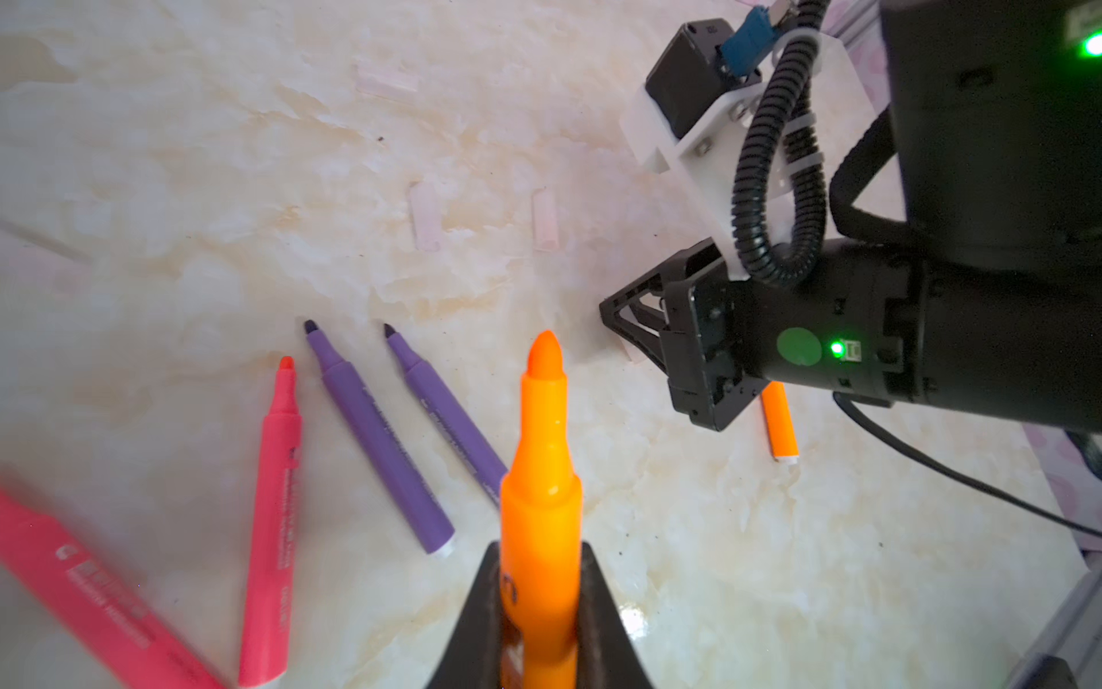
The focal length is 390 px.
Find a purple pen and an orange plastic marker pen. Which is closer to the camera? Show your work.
Purple pen: pixel (403, 482), depth ~ 17.9 cm
Orange plastic marker pen: pixel (537, 594), depth ~ 6.6 cm
Depths: 6.6 < 17.9
Answer: orange plastic marker pen
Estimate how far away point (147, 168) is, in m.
0.19
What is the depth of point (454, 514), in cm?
19.6
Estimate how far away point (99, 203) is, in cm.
17.5
